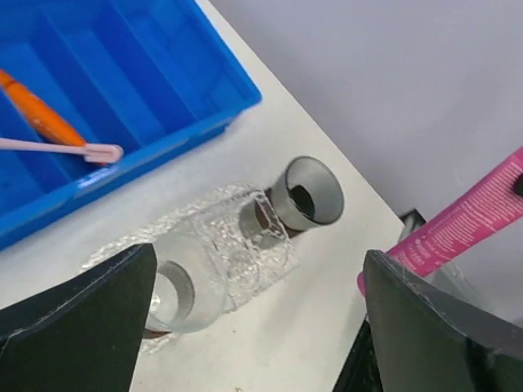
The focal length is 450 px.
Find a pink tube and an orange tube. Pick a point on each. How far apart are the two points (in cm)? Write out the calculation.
Pink tube: at (469, 218), depth ~ 27.8 cm
Orange tube: at (34, 108), depth ~ 42.4 cm
Gap across the image ~ 36.2 cm
Depth gap = 42.4 - 27.8 = 14.6 cm
Distance = sqrt(gap across the image**2 + depth gap**2) = sqrt(36.2**2 + 14.6**2) = 39.0 cm
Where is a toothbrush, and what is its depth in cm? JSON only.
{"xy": [17, 142], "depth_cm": 37.9}
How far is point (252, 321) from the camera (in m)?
0.517
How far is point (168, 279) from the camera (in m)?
0.411
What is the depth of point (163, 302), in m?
0.407
